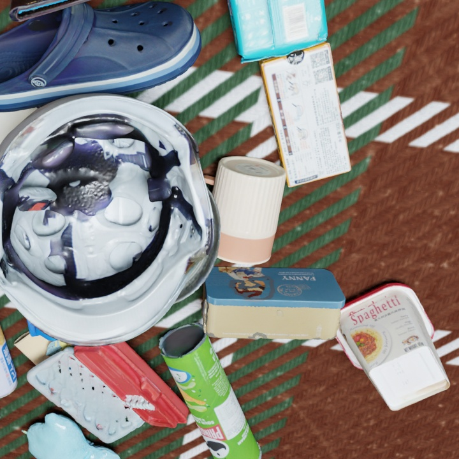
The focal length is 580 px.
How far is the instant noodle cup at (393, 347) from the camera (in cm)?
74.2
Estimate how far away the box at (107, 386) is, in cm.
81.7
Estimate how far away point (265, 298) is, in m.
0.708
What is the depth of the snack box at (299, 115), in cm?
66.4
